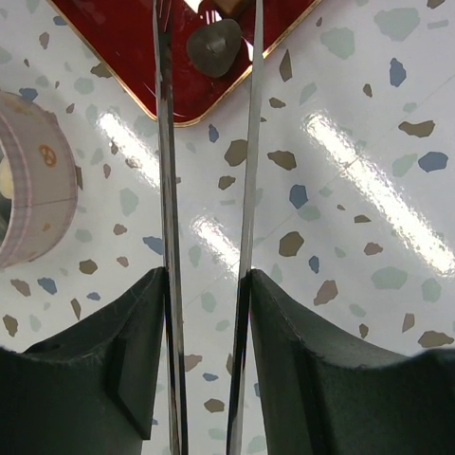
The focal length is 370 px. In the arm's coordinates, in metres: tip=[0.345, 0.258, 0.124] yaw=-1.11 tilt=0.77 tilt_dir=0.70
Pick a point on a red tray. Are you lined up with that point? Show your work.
Red tray: at (115, 27)
Going straight down, the gripper lands at: (245, 238)
Gap right in the picture ≈ -0.089 m
Gap up in the picture ≈ 0.142 m
Picture right, in the arm's axes = (cos(yaw), sin(yaw)) = (cos(-1.11), sin(-1.11)) = (0.445, -0.896)
Picture up, in the arm's axes = (-sin(yaw), cos(yaw)) = (0.896, 0.445)
Move = gap right * picture right + gap up * picture up = -0.089 * (0.445, -0.896) + 0.142 * (0.896, 0.445) = (0.088, 0.143) m
Target = tip + move = (0.345, 0.258) + (0.088, 0.143) = (0.433, 0.401) m
Distance to move = sqrt(0.088^2 + 0.143^2) = 0.168 m
Lined up (within 0.02 m)? 0.168 >= 0.02, so no
